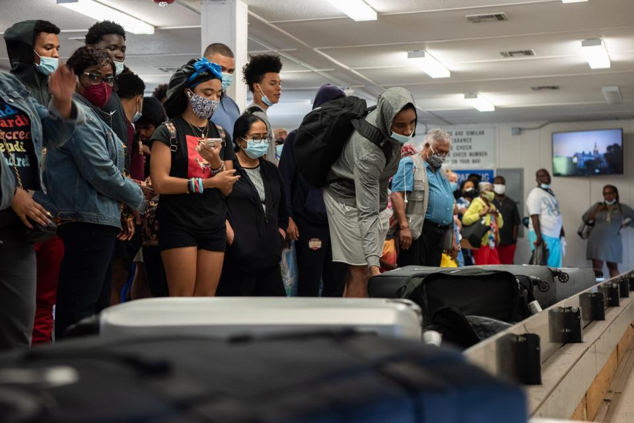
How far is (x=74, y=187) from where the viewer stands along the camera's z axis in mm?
3207

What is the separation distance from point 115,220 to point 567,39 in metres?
6.37

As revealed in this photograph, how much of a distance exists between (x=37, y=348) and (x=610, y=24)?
7752 mm

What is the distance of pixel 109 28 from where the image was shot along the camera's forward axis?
4.35 metres

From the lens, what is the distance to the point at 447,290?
9.99ft

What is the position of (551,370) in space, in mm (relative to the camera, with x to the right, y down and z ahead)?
(705, 479, 2387)

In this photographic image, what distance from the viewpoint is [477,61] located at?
948cm

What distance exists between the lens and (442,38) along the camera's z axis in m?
8.34

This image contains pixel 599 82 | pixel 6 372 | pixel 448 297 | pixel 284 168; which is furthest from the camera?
pixel 599 82

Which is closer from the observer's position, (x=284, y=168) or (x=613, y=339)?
(x=613, y=339)

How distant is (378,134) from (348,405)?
122 inches

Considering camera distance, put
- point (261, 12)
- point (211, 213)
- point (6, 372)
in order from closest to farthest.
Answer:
point (6, 372) → point (211, 213) → point (261, 12)

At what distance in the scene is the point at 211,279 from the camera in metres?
3.71

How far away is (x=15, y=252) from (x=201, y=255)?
1.28m

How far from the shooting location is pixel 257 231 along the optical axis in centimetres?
407

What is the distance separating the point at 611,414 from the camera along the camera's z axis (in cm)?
331

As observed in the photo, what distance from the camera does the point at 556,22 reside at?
7605 millimetres

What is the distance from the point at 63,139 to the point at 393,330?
2035 millimetres

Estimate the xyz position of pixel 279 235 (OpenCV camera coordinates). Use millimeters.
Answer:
(-199, 125, 4156)

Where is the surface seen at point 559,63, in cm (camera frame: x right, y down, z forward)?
(292, -179, 955)

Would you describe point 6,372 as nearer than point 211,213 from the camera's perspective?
Yes

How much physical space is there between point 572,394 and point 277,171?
234cm

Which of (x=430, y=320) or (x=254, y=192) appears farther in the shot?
(x=254, y=192)
